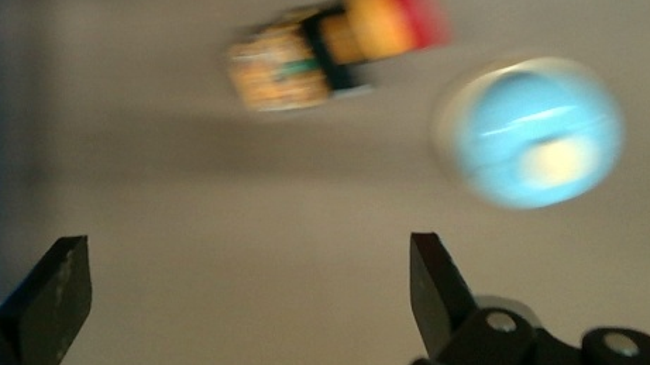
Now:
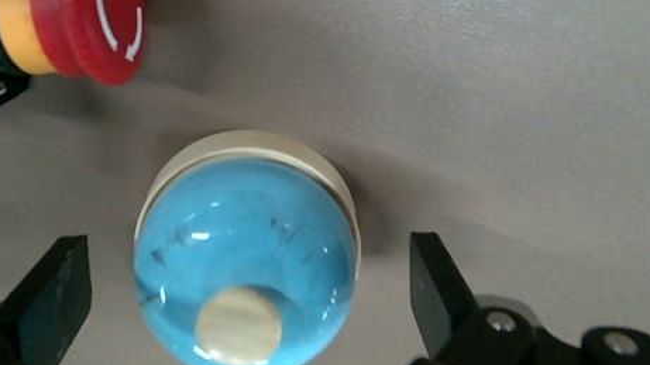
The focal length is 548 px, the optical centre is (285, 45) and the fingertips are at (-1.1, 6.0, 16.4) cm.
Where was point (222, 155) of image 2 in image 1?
[497, 74]
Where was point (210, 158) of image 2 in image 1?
[490, 78]
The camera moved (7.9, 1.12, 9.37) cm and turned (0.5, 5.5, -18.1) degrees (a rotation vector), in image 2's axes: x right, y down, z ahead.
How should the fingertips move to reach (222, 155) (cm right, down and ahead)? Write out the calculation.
Same point in image 1: (497, 74)
Lens distortion: small
Corrected for the turn = (497, 74) rotated by (-0.5, -5.5, 18.1) degrees = (420, 132)
Shift in x = 420 - 222 = 198 px
Pixels from centre = 420 - 285 = 135 px
Depth = (focal length * move right - pixels from centre * move ahead) / shift = (548 * 7.9 - 135 * 9.37) / 198 = (4329.2 - 1264.95) / 198 = 3064.25 / 198 = 15.5 cm
Right of the camera = (x - centre x) * depth / focal length = (222 - 285) * 15.5 / 548 = -1.8 cm
Down from the camera = (y - centre y) * depth / focal length = (155 - 45) * 15.5 / 548 = 3.1 cm
From the fingertips = (right, down, depth) - fingertips = (-1.8, 3.1, 15.5) - (-1.1, 6.0, 16.4) = (-0.7, -2.9, -0.9) cm
If I closed now, would that point be between the fingertips? no
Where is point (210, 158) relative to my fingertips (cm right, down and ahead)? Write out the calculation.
Same point in image 1: (490, 78)
Lens distortion: small
Corrected for the turn = (490, 78) rotated by (-0.5, -5.5, 18.1) degrees = (413, 134)
Shift in x = 413 - 210 = 203 px
Pixels from centre = 413 - 285 = 128 px
Depth = (focal length * move right - pixels from centre * move ahead) / shift = (548 * 7.9 - 128 * 9.37) / 203 = (4329.2 - 1199.36) / 203 = 3129.84 / 203 = 15.4 cm
Right of the camera = (x - centre x) * depth / focal length = (210 - 285) * 15.4 / 548 = -2.1 cm
Down from the camera = (y - centre y) * depth / focal length = (158 - 45) * 15.4 / 548 = 3.2 cm
From the fingertips = (right, down, depth) - fingertips = (-2.1, 3.2, 15.4) - (-1.1, 6.0, 16.4) = (-1.0, -2.8, -1.0) cm
If I closed now, would that point be between the fingertips? no
